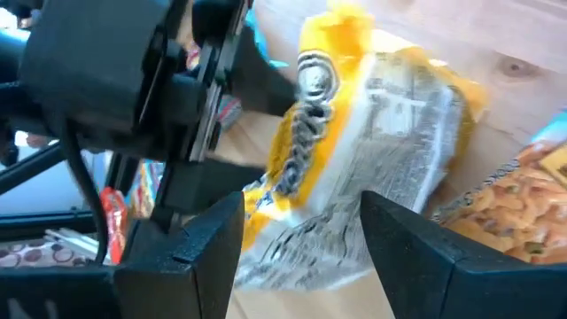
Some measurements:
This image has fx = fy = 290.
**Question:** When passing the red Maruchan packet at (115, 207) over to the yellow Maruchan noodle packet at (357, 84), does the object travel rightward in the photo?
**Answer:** Yes.

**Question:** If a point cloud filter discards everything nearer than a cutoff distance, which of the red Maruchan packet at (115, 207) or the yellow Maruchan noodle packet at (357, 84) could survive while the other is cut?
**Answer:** The red Maruchan packet.

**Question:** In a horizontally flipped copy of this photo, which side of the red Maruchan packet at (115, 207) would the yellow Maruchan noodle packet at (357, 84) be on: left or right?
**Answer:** Left.

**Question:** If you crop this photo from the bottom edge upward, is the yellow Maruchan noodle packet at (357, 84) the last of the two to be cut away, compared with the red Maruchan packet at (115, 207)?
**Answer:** Yes.

